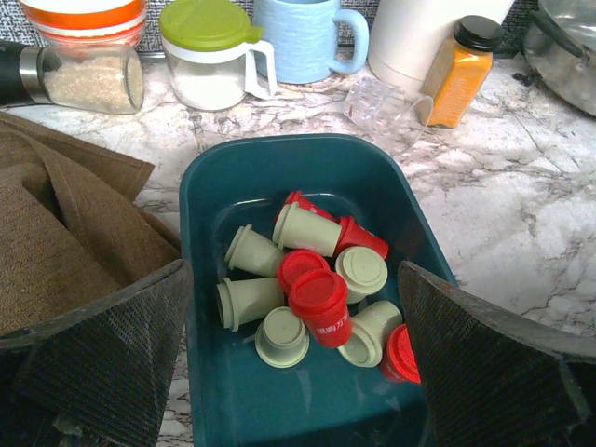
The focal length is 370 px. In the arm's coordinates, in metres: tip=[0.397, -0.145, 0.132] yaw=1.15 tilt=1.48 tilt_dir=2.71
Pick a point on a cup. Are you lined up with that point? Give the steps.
Cup: pixel (373, 325)
Where the gripper would land, going straight down: (270, 334)
Offset right in the picture ≈ 0.067 m
Offset up in the picture ≈ 0.011 m
Picture right, in the arm's axes = (cos(yaw), sin(yaw)) = (cos(1.15), sin(1.15)) = (0.408, 0.913)
Picture up, in the arm's axes = (-sin(yaw), cos(yaw)) = (-0.913, 0.408)
Move = offset right · picture right + offset up · picture up = 0.067 · (0.408, 0.913) + 0.011 · (-0.913, 0.408) = (0.017, 0.066) m
Target = tip + move = (0.397, -0.145) + (0.017, 0.066) = (0.414, -0.079) m
Distance to move = √(0.017² + 0.066²) = 0.068 m
Lined up (within 0.02 m)? 0.068 ≥ 0.02, so no
